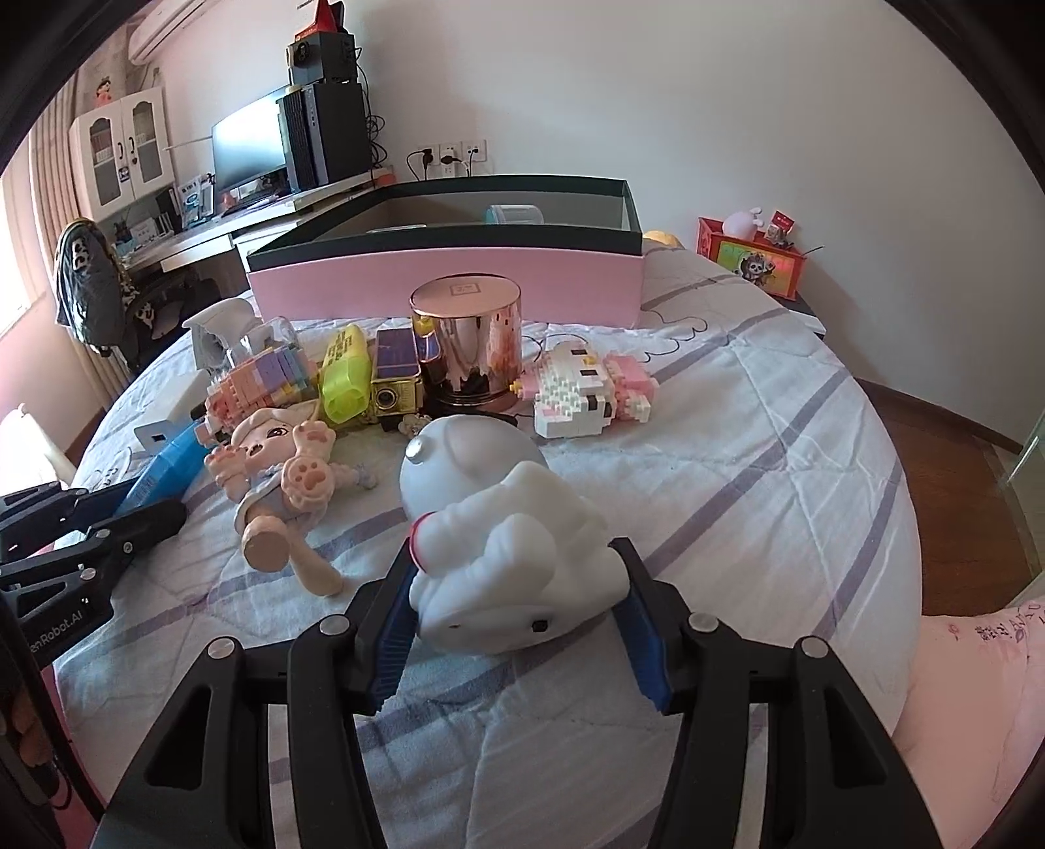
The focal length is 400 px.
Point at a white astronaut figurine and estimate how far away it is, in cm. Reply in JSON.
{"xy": [516, 561], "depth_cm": 7.5}
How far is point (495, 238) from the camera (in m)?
0.196
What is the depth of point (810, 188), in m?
0.845
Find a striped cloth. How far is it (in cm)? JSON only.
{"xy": [759, 490], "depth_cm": 13.0}
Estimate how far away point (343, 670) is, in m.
0.064
